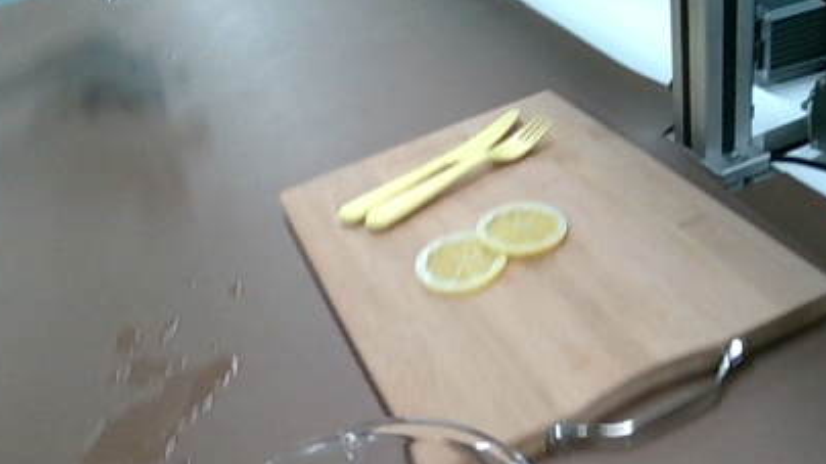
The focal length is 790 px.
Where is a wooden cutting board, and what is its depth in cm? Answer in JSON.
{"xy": [661, 276], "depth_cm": 44.4}
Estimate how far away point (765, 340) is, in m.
0.41
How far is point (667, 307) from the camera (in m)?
0.42
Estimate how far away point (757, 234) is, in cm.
45.5
